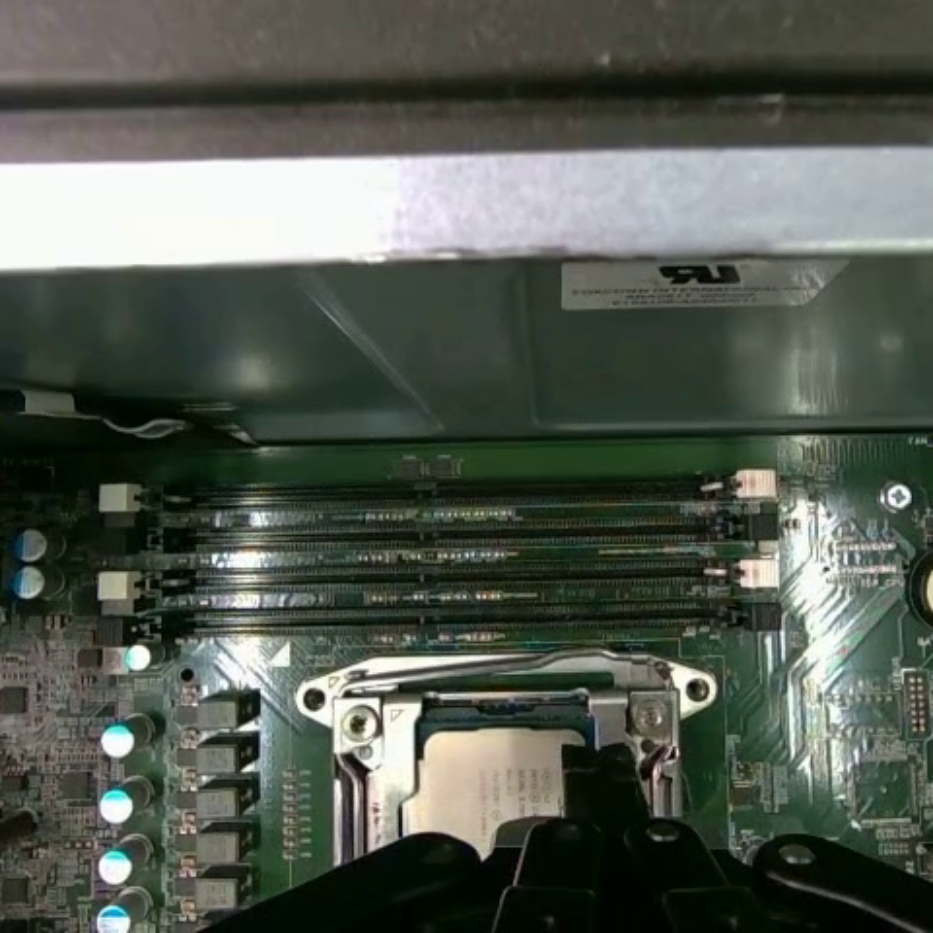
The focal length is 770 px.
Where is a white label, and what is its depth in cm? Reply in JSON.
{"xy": [663, 282], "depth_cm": 8.5}
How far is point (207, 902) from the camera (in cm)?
17.8
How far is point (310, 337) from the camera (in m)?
0.106
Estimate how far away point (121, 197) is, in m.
0.046
